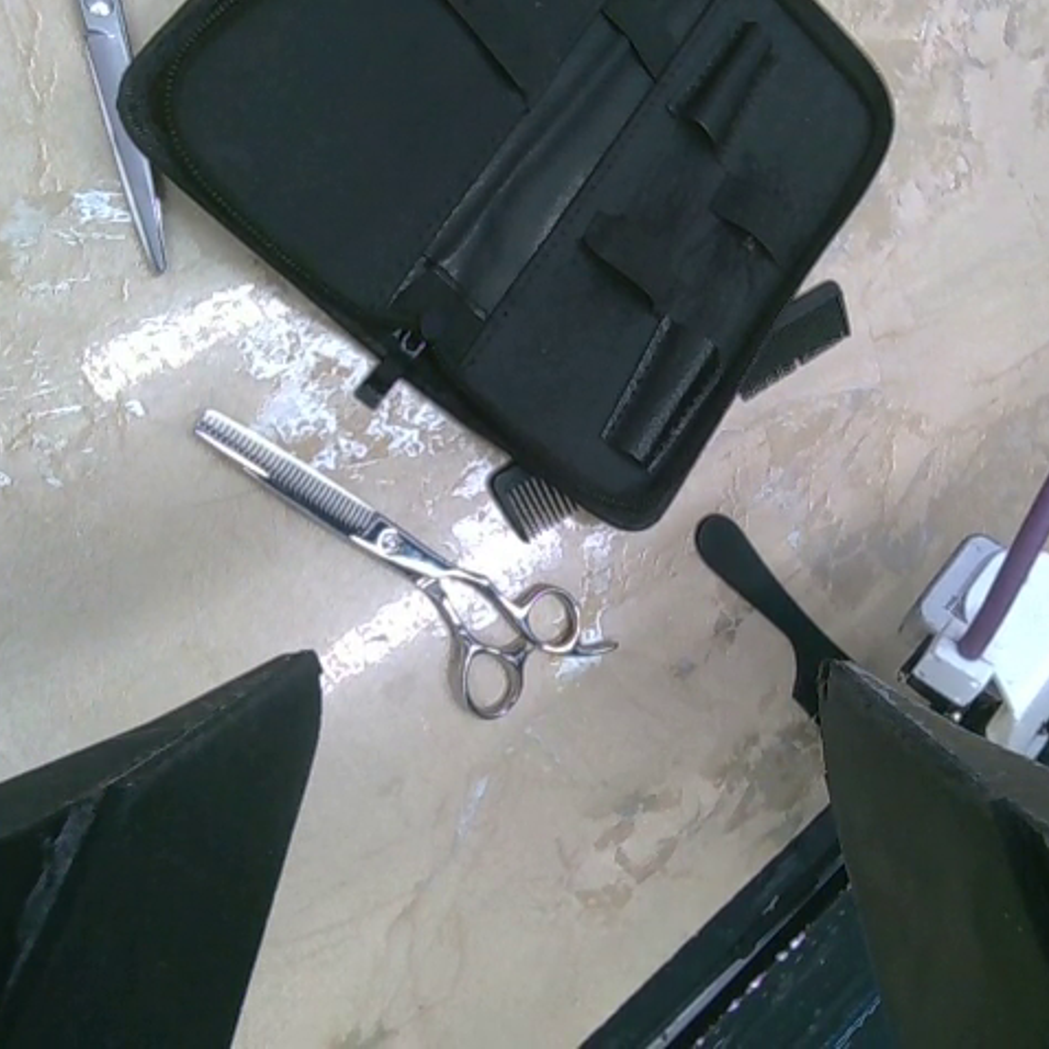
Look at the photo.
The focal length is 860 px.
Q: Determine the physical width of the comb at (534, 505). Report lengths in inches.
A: About 0.8 inches.
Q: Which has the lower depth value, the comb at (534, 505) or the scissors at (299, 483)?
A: The scissors is closest.
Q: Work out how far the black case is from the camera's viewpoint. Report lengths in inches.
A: The black case sits about 11.8 inches away.
